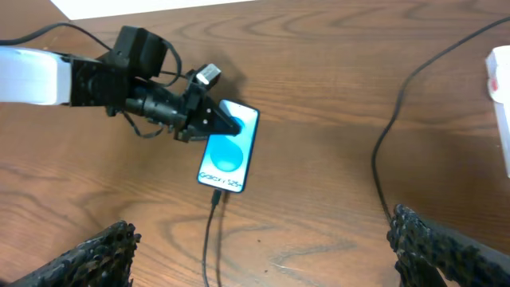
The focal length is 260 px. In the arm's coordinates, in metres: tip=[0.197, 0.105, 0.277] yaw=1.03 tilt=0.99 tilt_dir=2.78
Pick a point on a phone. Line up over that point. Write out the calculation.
Phone: pixel (229, 148)
Going straight down, the gripper lands at: (312, 279)
Error right in the picture ≈ -0.115 m
Error up in the picture ≈ 0.197 m
Picture right, in the arm's axes = (cos(yaw), sin(yaw)) = (cos(1.03), sin(1.03)) = (0.515, 0.857)
Picture up, in the arm's axes = (-sin(yaw), cos(yaw)) = (-0.857, 0.515)
Move = error right × picture right + error up × picture up = -0.115 × (0.515, 0.857) + 0.197 × (-0.857, 0.515) = (-0.228, 0.003) m
Goal = tip + move = (0.197, 0.105) + (-0.228, 0.003) = (-0.031, 0.108) m
Length of the move = √((-0.228)² + 0.003²) = 0.228 m
Lined up before moving (within 0.02 m)? 0.228 ≥ 0.02, so no
